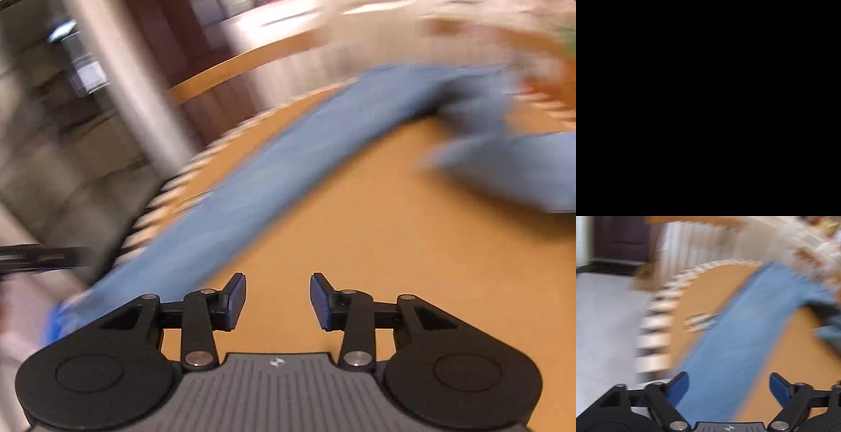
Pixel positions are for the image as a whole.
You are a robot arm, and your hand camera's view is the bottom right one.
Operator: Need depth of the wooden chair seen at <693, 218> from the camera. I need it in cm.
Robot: 64.3 cm.
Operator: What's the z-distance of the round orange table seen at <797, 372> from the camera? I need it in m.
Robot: 0.321 m.
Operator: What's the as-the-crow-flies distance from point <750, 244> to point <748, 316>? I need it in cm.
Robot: 100.2 cm.
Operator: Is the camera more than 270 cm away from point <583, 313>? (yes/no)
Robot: No.
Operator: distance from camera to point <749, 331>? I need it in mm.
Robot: 357 mm.
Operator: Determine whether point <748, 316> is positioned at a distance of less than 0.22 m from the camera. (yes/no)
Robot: No.
